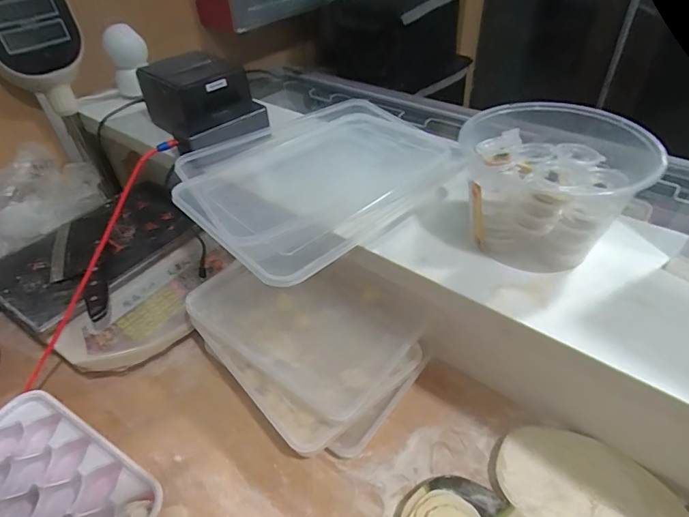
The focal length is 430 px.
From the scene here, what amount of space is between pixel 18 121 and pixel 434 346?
790mm

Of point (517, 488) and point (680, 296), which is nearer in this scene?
point (680, 296)

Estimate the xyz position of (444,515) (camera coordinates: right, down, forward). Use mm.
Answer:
(109, 281, 471)

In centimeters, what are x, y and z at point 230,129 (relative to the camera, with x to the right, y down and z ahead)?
(-15.3, -17.3, 58.0)

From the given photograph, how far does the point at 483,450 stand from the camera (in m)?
0.547

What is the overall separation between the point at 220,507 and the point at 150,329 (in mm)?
269

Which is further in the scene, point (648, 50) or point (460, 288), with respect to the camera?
point (648, 50)

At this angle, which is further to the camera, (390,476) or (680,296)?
(390,476)

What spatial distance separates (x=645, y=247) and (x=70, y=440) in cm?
70.3

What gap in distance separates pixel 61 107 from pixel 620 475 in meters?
0.978

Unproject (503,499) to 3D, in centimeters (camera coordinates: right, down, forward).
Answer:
(17.8, 27.0, 48.3)

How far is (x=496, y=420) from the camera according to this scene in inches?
22.70

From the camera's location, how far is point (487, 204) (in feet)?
1.326

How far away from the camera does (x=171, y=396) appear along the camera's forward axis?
621mm

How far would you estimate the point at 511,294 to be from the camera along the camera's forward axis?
397mm

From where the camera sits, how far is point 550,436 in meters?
0.540

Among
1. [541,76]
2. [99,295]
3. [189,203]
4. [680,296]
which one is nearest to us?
[680,296]

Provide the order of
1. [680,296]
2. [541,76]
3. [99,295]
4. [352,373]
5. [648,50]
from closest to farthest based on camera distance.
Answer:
1. [680,296]
2. [352,373]
3. [99,295]
4. [648,50]
5. [541,76]

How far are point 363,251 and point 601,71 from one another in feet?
5.479

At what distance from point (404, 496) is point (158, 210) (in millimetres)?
614

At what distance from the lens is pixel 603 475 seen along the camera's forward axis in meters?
0.510

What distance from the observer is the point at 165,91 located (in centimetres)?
60.0

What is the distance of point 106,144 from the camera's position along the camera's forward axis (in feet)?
2.761
